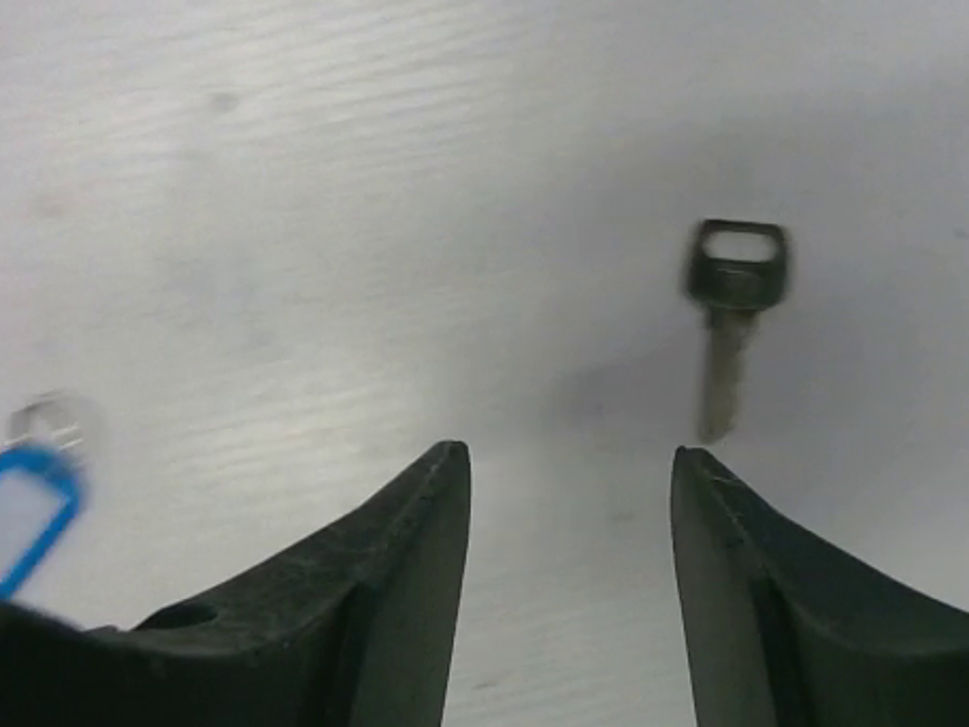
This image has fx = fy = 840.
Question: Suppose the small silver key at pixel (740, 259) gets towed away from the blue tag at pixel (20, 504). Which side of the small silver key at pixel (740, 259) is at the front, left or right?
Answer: Right.

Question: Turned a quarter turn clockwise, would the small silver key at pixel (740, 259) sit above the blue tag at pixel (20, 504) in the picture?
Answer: No.

